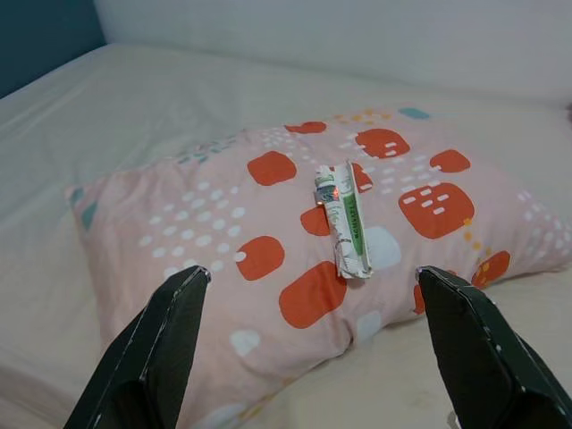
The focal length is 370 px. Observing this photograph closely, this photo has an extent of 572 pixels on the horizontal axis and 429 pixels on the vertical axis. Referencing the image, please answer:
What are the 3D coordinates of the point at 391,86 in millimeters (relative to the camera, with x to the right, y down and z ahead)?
(253, -315, 899)

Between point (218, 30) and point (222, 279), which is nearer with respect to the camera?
point (222, 279)

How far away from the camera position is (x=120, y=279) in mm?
377

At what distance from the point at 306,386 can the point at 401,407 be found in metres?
0.105

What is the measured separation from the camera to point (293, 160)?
0.455m

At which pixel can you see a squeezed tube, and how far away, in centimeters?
[345,219], 38.7 centimeters

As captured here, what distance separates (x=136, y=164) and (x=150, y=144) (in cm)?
6.4

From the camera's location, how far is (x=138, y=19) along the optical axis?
102.0 cm

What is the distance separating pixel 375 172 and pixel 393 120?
143mm

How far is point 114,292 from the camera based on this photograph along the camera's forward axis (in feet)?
1.229

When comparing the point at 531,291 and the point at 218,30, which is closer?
the point at 531,291

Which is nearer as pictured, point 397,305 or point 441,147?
point 397,305

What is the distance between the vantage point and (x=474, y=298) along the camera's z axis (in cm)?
8.7

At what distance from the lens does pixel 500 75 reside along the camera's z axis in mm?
836

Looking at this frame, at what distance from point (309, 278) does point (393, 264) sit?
9.2cm

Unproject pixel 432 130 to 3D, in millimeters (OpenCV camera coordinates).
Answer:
(212, -124, 538)

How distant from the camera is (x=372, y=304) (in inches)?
14.52

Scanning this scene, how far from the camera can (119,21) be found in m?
1.044
